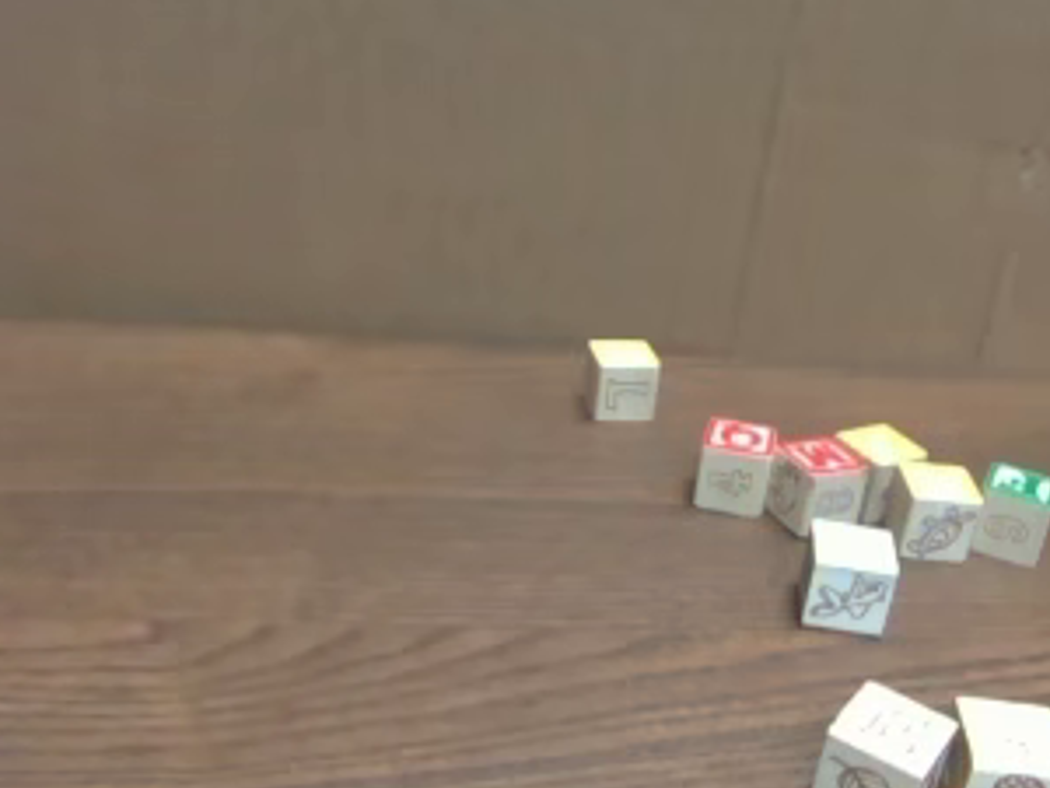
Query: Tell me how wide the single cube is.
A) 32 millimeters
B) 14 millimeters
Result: A)
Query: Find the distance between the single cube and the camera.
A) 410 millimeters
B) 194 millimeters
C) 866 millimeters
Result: A)
